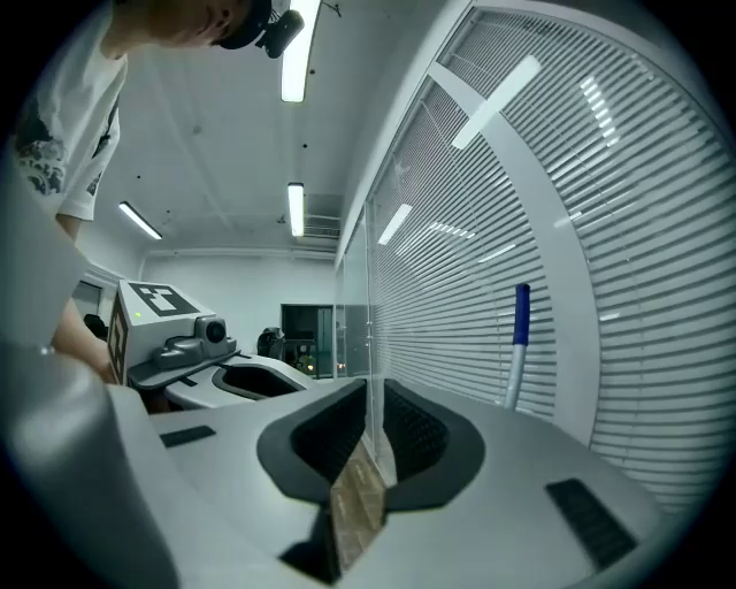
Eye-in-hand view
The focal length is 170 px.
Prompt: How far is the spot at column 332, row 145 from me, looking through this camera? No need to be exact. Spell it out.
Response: two hundred thirty centimetres

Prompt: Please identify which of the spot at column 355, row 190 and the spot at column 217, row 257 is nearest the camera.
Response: the spot at column 355, row 190

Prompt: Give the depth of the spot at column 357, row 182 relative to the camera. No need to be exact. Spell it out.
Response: two hundred twenty-two centimetres

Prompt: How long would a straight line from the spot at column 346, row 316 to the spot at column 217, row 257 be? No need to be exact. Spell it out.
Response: three hundred ninety-three centimetres

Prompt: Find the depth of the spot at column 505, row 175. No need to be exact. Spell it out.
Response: thirty-five centimetres

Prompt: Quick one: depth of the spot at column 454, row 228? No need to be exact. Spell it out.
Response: fifty-nine centimetres

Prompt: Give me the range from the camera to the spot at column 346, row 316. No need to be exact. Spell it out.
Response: two hundred sixty-five centimetres

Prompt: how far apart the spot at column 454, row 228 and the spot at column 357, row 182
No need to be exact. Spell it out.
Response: two hundred eighteen centimetres

